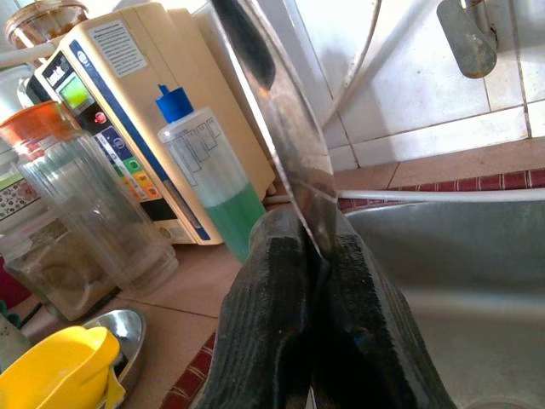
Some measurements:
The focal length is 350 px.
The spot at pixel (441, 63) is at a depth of 13.7 in.
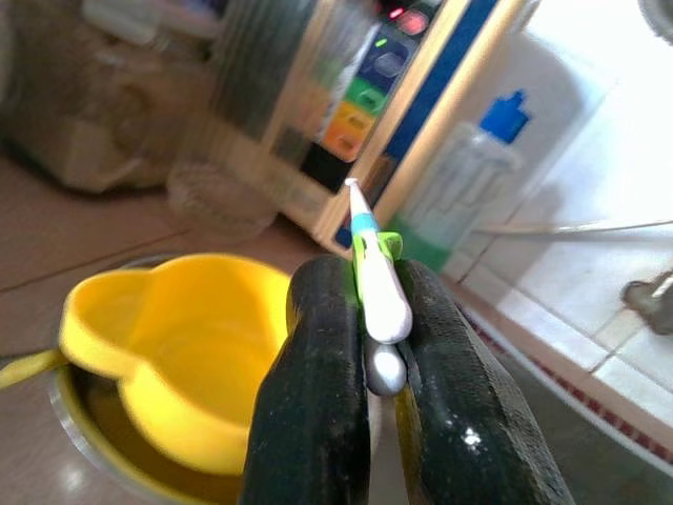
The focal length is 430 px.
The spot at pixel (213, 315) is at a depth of 8.9 in.
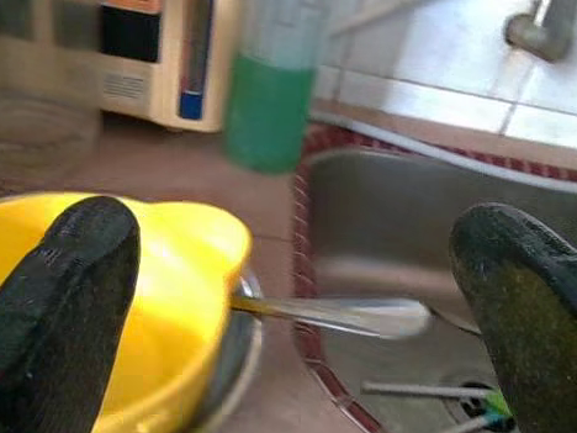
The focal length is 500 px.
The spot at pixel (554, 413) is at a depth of 3.0 in.
